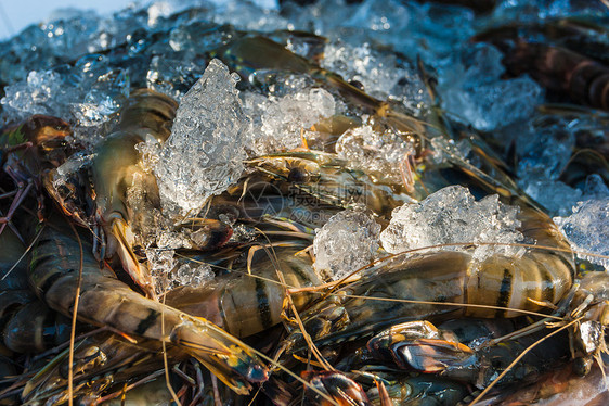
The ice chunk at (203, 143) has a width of 3 centimetres.
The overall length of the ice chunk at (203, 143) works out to 6 centimetres.
